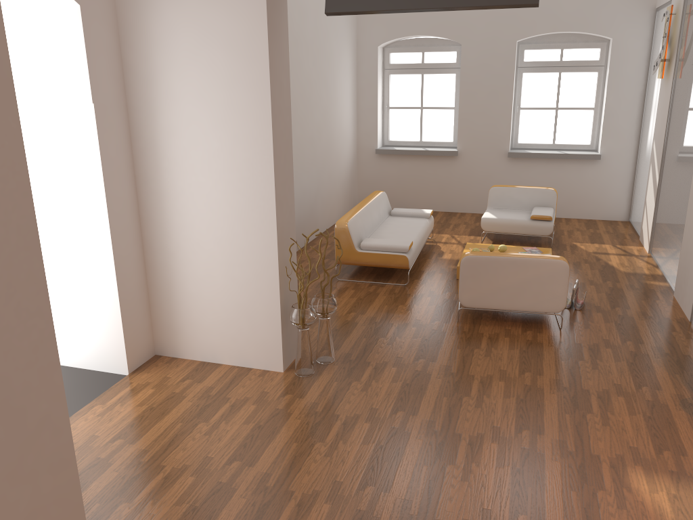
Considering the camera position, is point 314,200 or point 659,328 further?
point 314,200

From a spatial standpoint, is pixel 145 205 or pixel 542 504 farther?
pixel 145 205

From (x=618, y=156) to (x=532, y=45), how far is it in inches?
83.1

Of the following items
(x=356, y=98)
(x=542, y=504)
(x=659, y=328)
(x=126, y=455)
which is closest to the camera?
(x=542, y=504)

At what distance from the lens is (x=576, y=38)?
892 cm

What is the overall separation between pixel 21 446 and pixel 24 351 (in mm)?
345

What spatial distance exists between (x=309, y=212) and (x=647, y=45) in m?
5.27

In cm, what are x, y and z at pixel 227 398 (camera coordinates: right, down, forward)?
(-84, 97, 420)

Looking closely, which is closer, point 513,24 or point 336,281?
point 336,281

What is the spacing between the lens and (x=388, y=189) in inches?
396

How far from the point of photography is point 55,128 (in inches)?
162

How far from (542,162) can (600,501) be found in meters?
6.89

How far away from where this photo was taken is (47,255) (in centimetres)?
446

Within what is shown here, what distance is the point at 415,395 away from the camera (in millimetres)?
4211

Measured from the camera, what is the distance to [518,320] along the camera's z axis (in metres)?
5.47

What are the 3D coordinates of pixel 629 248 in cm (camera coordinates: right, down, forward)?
(363, -15, 770)

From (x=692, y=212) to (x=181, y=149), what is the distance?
4.61 m

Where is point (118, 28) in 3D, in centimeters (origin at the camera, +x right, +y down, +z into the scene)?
(-158, -160, 415)

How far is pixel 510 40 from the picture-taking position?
888 cm

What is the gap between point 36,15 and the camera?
3902mm

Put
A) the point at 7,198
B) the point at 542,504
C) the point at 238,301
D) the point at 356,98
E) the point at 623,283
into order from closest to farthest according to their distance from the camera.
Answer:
the point at 7,198
the point at 542,504
the point at 238,301
the point at 623,283
the point at 356,98

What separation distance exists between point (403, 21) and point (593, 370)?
659 cm

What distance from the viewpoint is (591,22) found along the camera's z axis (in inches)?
335
